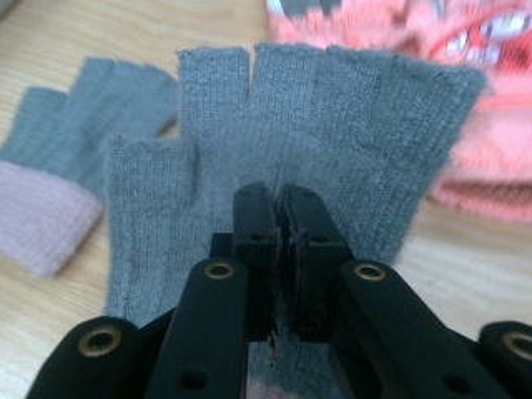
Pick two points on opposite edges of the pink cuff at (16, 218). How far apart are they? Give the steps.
Physical size ≈ 5.1 cm
Endpoints: (1, 252), (37, 172)
Size in the image = √((37 − 1)² + (252 − 172)²) = 88 px
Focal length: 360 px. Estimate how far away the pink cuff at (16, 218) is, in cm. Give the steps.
Distance = focal length × physical size ÷ size in the image = 360 × 5.1 ÷ 88 = 20.9 cm
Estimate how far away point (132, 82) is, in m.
0.250
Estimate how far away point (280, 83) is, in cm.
10.7
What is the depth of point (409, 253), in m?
0.196
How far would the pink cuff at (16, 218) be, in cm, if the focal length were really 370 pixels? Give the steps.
Distance = focal length × physical size ÷ size in the image = 370 × 5.1 ÷ 88 = 21.4 cm
